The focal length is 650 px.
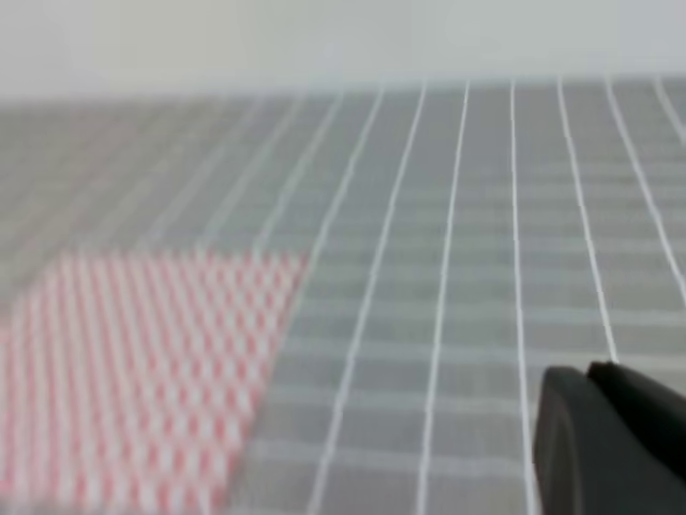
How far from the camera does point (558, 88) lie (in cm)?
70.8

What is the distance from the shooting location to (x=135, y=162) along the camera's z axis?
69.0cm

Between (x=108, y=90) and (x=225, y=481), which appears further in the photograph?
(x=108, y=90)

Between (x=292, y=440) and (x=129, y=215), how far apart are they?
329 millimetres

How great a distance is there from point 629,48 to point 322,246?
41.2cm

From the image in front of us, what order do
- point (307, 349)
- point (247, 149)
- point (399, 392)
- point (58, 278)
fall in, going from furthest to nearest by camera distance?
point (247, 149), point (58, 278), point (307, 349), point (399, 392)

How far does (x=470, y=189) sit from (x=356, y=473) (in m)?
0.30

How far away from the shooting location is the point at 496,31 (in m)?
0.69

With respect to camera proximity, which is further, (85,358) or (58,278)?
(58,278)

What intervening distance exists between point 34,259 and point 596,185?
0.45 m

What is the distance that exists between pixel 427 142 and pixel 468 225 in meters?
0.17

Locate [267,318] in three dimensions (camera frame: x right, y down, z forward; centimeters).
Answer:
(-4.1, 2.7, 42.0)

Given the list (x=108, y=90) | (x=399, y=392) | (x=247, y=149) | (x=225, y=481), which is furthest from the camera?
(x=108, y=90)

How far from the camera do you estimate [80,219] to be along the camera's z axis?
1.924 feet

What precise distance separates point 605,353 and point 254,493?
199 mm

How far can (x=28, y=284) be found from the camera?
19.56 inches

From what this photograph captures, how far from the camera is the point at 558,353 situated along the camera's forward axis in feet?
1.18

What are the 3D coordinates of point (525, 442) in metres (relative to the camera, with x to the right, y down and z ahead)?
(0.091, 0.078, 0.308)

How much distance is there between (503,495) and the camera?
28.6 cm

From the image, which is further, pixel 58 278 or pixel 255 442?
pixel 58 278

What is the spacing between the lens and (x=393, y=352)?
376 mm

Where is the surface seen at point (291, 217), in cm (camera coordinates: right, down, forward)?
(-3.3, -4.9, 53.9)

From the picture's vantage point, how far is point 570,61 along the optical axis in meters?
0.69
